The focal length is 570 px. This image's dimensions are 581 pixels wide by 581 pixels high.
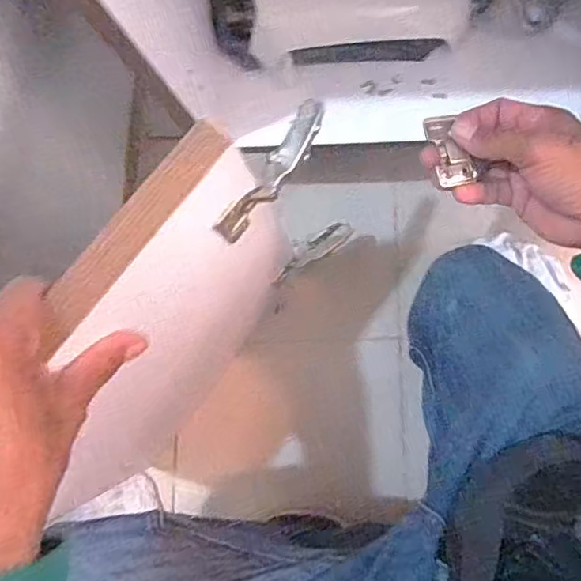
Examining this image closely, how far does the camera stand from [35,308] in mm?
306

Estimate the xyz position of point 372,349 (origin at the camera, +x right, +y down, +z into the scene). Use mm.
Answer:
(117, 78, 778)

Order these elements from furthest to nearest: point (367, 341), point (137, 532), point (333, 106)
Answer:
point (367, 341), point (333, 106), point (137, 532)

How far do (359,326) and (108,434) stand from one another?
1.130 feet

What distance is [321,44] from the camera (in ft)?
1.930

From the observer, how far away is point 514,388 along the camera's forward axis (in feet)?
1.673

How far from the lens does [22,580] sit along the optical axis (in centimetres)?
30.9

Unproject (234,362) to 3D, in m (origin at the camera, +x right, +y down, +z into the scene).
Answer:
(-0.071, 0.096, 0.827)

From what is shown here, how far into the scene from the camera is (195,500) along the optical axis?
0.801 m

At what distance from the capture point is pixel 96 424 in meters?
0.781

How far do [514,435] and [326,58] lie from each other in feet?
1.390

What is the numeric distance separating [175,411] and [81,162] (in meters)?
0.352

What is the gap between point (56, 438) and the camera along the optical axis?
305mm

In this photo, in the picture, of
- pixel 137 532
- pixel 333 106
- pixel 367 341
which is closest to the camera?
pixel 137 532

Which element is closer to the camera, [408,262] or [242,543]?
[242,543]

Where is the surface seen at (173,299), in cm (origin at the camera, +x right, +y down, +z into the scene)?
(-14.9, 0.8, 79.7)

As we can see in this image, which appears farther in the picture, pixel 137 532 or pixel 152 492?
pixel 152 492

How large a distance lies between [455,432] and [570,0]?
48.8 cm

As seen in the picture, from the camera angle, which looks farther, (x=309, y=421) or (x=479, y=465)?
(x=309, y=421)

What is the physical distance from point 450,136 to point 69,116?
0.420m

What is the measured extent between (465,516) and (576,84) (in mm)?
501

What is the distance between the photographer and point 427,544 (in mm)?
466

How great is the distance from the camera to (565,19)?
58.2 cm
